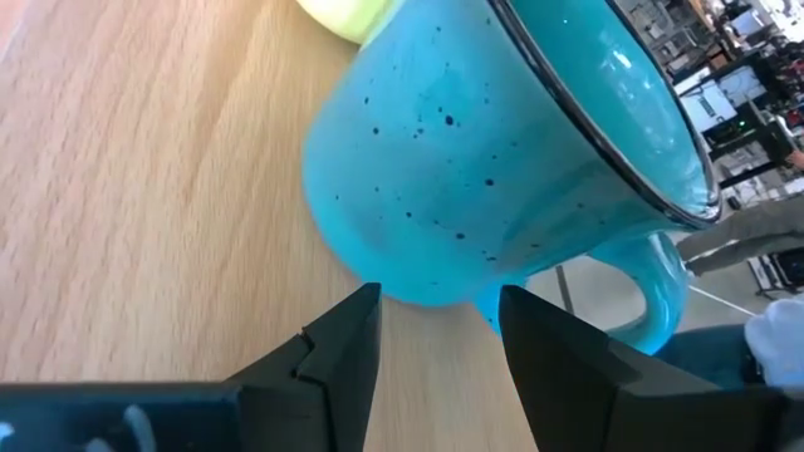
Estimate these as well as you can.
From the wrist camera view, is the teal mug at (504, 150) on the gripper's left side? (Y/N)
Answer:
N
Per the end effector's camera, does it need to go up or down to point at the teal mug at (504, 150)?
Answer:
up
